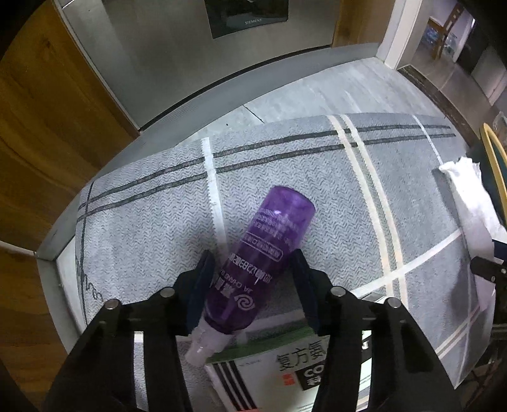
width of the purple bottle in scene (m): 0.029
